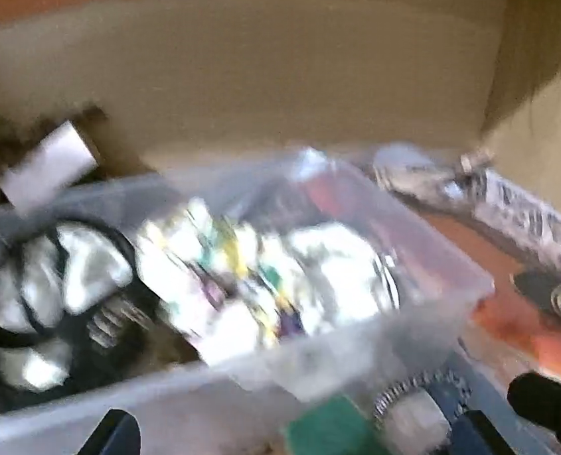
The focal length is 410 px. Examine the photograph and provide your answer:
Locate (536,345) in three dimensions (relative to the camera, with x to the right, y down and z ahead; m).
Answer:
(0.174, 0.073, 0.229)

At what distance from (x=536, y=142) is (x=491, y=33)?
140 millimetres

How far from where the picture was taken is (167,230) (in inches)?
7.44

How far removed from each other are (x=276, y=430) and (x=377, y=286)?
8.1 centimetres

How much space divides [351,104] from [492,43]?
20.0 centimetres

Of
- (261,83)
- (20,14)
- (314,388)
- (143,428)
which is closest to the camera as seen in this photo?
(143,428)

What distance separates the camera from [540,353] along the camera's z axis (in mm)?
222

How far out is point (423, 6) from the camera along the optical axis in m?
0.36

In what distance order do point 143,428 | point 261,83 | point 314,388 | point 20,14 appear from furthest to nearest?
point 261,83 > point 20,14 > point 314,388 > point 143,428

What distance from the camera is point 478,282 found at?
18.5 centimetres

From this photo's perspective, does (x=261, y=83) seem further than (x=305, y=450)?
Yes

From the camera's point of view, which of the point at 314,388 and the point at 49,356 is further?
the point at 314,388

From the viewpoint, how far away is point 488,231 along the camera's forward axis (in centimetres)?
37.4

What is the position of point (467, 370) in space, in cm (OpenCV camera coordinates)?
(10.7, 7.7, 20.3)

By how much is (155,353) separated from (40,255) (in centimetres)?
9.5

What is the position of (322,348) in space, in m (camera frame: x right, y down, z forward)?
(0.016, 0.045, 0.146)

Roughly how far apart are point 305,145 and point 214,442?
315mm

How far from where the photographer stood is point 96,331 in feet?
0.44

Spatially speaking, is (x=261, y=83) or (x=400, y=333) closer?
(x=400, y=333)

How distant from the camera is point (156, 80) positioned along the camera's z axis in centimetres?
32.7

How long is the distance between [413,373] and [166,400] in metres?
0.13

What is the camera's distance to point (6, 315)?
0.16 metres

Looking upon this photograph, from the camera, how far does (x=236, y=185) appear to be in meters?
0.27
